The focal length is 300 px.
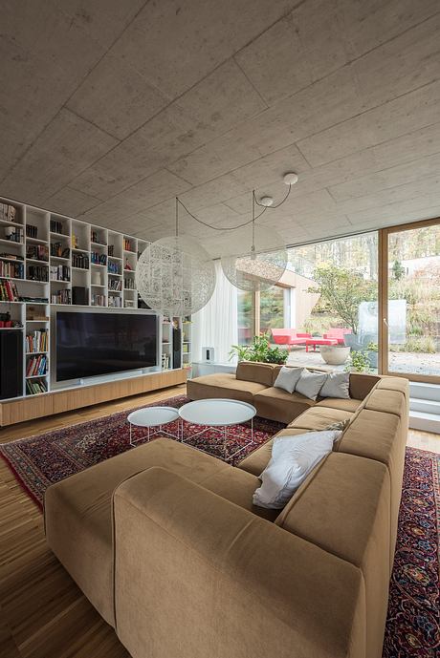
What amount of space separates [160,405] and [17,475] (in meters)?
2.04

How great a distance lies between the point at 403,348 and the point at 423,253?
4.36 feet

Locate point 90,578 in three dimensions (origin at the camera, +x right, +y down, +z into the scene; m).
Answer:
(-0.55, 1.05, 1.26)

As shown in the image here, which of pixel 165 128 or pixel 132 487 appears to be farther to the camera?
pixel 165 128

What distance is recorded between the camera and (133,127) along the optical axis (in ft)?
6.98

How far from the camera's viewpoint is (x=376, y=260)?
14.6ft

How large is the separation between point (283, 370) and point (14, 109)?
347 centimetres

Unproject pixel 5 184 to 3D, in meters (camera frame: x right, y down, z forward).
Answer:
(-2.21, -1.49, 3.08)

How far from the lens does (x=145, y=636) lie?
3.21ft

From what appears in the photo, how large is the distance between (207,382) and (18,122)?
3.29 meters

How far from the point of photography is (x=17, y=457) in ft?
8.95

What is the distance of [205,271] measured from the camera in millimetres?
2734

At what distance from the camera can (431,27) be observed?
143 centimetres

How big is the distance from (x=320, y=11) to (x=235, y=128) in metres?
0.86

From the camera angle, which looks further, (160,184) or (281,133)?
(160,184)

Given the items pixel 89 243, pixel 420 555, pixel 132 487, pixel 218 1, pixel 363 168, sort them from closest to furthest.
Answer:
pixel 132 487 → pixel 218 1 → pixel 420 555 → pixel 363 168 → pixel 89 243

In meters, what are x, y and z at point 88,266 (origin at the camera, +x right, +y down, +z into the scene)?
(-1.91, -0.90, 4.34)

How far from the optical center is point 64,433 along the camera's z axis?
3.28 meters

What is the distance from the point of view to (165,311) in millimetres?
2881

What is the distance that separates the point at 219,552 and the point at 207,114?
2.36m

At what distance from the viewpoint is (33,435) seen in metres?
3.28

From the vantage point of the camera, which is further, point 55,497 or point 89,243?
point 89,243

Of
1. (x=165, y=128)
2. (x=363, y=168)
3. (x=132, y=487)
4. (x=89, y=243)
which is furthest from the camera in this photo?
(x=89, y=243)
